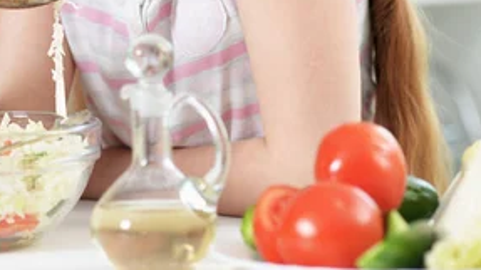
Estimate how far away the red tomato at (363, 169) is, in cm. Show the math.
Endpoints: (320, 142), (407, 182)
Physical size ≈ 6.7 cm
Size in pixels = √((407 - 320)² + (182 - 142)²) = 96 px
Focal length ≈ 2290 px
Depth = focal length · physical size / size in pixels = 2290 · 6.7 / 96 = 159.8 cm
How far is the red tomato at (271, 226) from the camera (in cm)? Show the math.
Endpoints: (284, 184), (264, 260)
Physical size ≈ 5.5 cm
Size in pixels = √((284 - 264)² + (260 - 184)²) = 79 px
Depth = focal length · physical size / size in pixels = 2290 · 5.5 / 79 = 159.4 cm
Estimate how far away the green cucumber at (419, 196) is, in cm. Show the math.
Endpoints: (421, 179), (408, 222)
Physical size ≈ 3.3 cm
Size in pixels = √((421 - 408)² + (222 - 179)²) = 45 px
Depth = focal length · physical size / size in pixels = 2290 · 3.3 / 45 = 167.9 cm
